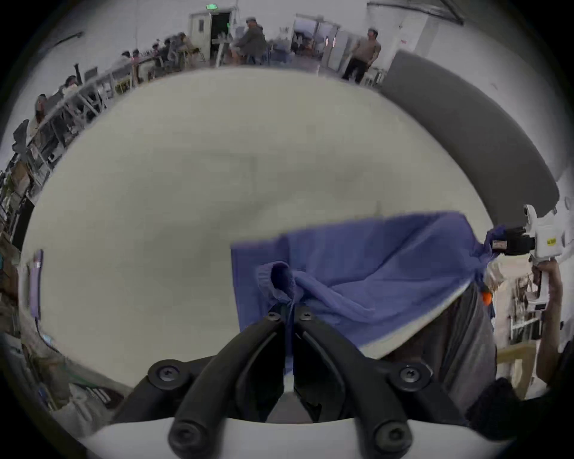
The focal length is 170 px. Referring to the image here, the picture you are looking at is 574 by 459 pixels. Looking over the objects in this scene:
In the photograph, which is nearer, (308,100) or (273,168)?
(273,168)

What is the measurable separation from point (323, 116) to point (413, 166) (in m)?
0.30

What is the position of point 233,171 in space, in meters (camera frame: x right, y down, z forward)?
(-0.087, -0.095, 0.257)

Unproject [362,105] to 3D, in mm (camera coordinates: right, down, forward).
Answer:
(349, -583, 607)

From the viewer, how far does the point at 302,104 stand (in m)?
0.46

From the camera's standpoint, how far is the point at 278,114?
0.39 m

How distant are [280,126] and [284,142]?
7.3cm

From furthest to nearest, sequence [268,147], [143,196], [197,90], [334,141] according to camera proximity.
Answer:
[197,90]
[334,141]
[268,147]
[143,196]

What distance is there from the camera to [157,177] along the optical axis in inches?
8.98

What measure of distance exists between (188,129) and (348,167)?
14.48 inches

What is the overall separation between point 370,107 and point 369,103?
107 millimetres

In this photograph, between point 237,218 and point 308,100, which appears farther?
point 308,100

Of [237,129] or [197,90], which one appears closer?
[237,129]

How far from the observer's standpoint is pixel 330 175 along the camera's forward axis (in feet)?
0.95

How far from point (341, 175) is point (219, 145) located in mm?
240

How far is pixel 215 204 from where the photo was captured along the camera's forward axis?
223mm

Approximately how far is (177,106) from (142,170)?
13.02 inches

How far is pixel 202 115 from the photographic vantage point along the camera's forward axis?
34.9cm

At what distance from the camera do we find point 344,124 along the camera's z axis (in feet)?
1.40

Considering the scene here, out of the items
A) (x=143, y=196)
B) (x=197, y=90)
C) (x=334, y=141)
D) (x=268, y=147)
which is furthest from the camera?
(x=197, y=90)

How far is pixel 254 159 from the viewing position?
278mm

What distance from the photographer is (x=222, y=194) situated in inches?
9.12

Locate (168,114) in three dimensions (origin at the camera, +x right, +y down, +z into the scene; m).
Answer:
(-0.351, -0.339, 0.344)
